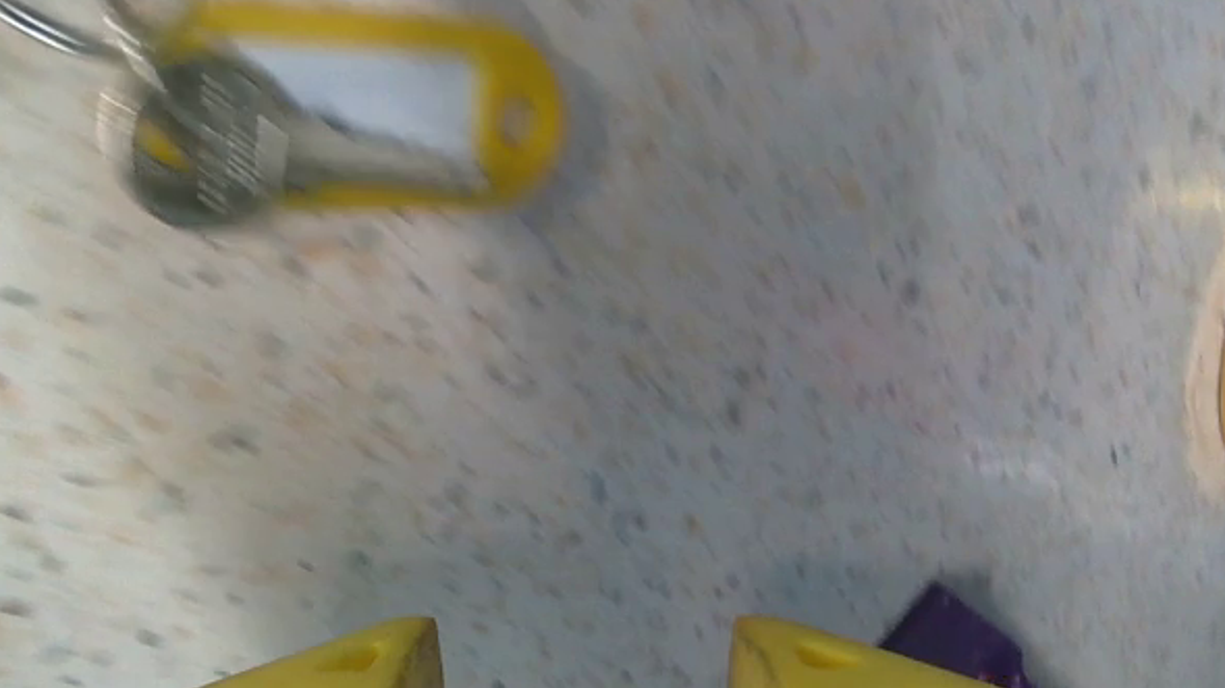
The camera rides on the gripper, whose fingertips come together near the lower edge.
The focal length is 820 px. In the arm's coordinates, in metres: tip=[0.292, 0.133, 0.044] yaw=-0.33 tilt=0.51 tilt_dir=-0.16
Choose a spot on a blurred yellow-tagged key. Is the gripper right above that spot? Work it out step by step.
Blurred yellow-tagged key: pixel (333, 109)
Spot straight below the gripper: (477, 519)
Gap right in the picture ≈ -0.014 m
Gap up in the picture ≈ 0.059 m
Picture right, in the arm's axes = (cos(yaw), sin(yaw)) = (cos(-0.33), sin(-0.33)) = (0.946, -0.324)
Picture up, in the arm's axes = (-sin(yaw), cos(yaw)) = (0.324, 0.946)
Move = gap right · picture right + gap up · picture up = -0.014 · (0.946, -0.324) + 0.059 · (0.324, 0.946) = (0.006, 0.060) m
Goal = tip + move = (0.292, 0.133) + (0.006, 0.060) = (0.298, 0.193) m
Length of the move = √(0.006² + 0.060²) = 0.060 m
Lined up (within 0.02 m)? 0.060 ≥ 0.02, so no
